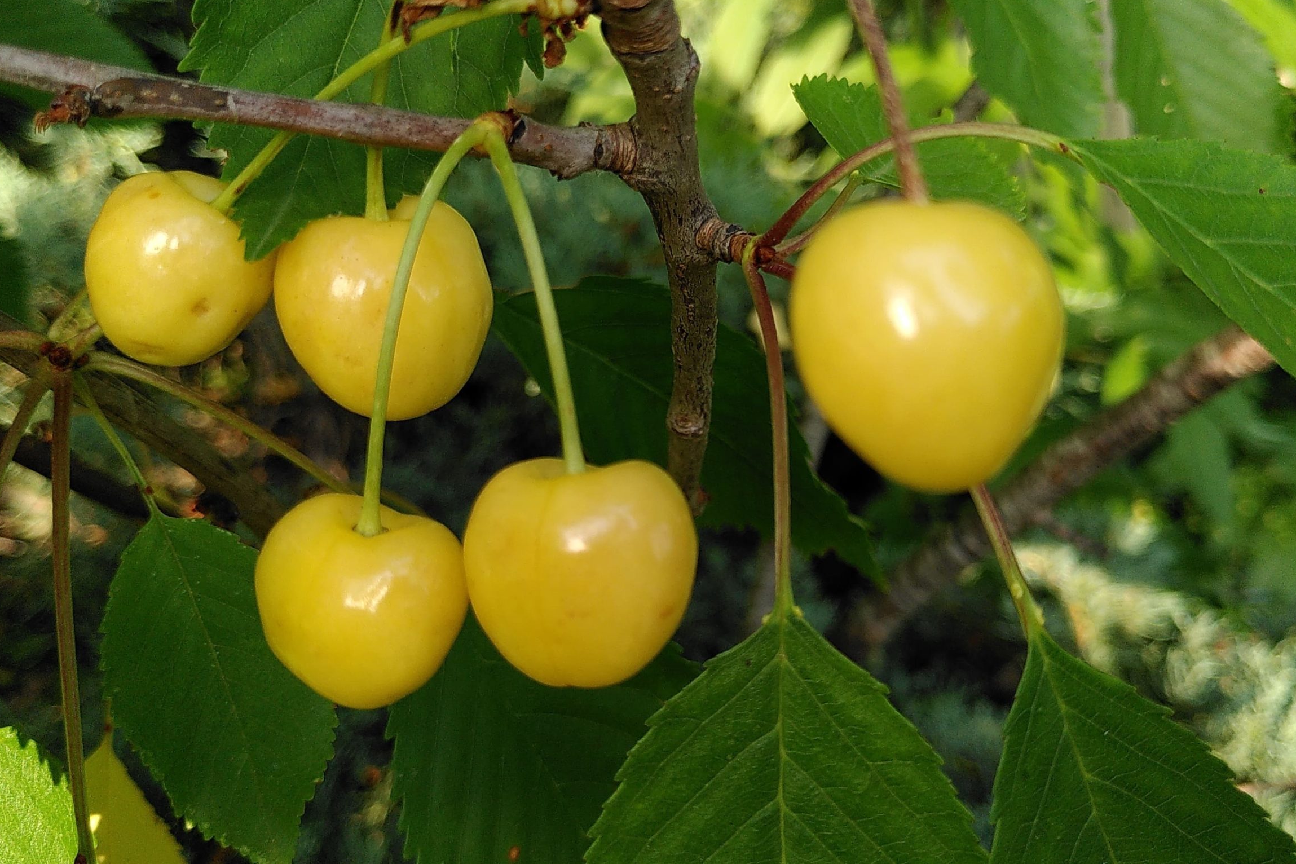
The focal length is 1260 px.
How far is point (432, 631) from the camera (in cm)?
12.6
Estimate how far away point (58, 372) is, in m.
0.164
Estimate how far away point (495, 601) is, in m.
0.120
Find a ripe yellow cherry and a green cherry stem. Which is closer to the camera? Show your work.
Ripe yellow cherry: pixel (928, 338), depth ~ 9.6 cm
Green cherry stem: pixel (392, 323), depth ~ 11.7 cm
Comparison: 9.6 < 11.7
Closer: ripe yellow cherry
